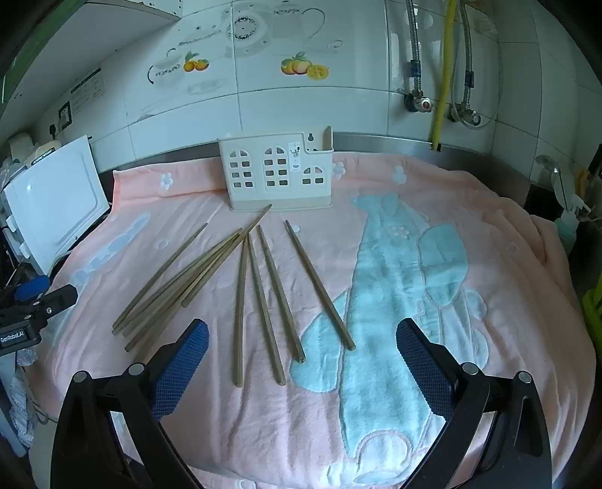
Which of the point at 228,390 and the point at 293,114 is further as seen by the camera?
the point at 293,114

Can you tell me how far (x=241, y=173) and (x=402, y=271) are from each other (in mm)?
300

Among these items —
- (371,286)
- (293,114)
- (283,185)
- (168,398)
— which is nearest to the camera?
(168,398)

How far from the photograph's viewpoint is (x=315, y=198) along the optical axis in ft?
1.333

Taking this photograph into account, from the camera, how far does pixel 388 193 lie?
46.9 cm

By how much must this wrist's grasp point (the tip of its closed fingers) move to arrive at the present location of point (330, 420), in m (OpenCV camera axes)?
(0.023, 0.096, 0.022)

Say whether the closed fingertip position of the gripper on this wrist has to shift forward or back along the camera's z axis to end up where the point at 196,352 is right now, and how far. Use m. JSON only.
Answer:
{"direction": "back", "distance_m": 0.037}

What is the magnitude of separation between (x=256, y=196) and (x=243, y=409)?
340 mm

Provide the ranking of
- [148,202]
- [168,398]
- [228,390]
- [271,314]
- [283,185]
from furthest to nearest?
[148,202]
[283,185]
[271,314]
[228,390]
[168,398]

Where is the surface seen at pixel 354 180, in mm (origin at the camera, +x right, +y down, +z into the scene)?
(120, -167, 486)

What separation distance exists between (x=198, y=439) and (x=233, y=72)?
604 millimetres

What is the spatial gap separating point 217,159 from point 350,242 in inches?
13.75

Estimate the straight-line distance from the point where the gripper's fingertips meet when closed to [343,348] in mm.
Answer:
100

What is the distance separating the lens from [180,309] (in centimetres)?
24.6

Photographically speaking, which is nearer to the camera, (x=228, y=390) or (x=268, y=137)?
(x=228, y=390)

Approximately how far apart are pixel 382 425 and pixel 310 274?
0.191 metres

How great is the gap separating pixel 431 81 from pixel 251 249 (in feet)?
1.751

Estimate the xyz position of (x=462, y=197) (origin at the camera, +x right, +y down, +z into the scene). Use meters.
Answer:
(0.366, -0.132, 0.416)

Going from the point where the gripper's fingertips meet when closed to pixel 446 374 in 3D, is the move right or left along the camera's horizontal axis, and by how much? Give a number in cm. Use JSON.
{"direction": "right", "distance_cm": 4.9}

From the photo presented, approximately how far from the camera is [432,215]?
38.8 cm

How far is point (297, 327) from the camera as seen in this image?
227 mm

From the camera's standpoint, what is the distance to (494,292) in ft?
0.748

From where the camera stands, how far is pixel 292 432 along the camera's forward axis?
14.4cm

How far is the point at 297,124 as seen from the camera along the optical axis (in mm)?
454

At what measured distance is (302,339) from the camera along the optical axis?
8.46 inches

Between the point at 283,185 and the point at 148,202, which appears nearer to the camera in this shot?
the point at 283,185

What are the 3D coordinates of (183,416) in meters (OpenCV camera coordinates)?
(-0.103, 0.141, 0.148)
